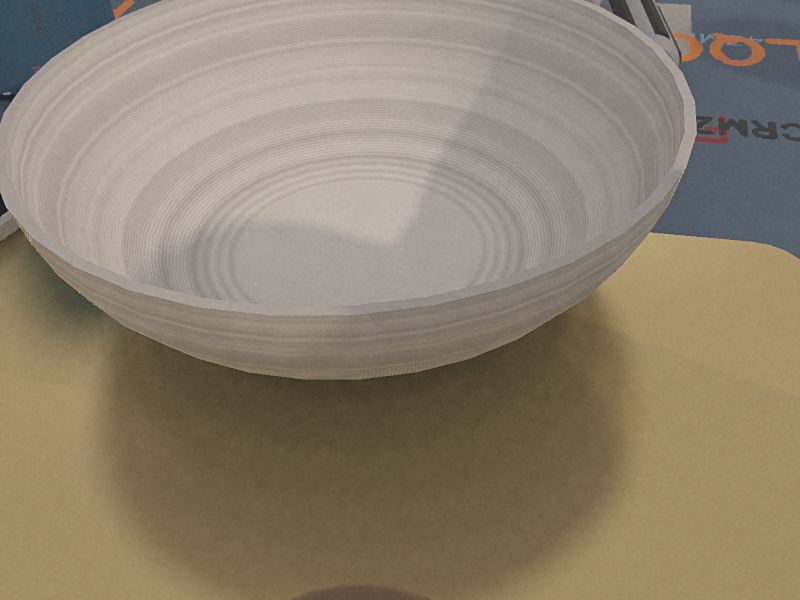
> How far is the spot at (616, 8) away from the bowl at (345, 173)?
I'd say 14.4 centimetres.
> Which sits closer to the camera, the spot at (642, 539) or the spot at (251, 42), in this frame?
That's the spot at (642, 539).
> Can you tell how far the spot at (616, 8) is from the camera?
Its depth is about 39.4 centimetres.
> Find the depth of the bowl at (345, 173).
Roughly 33.6 centimetres.
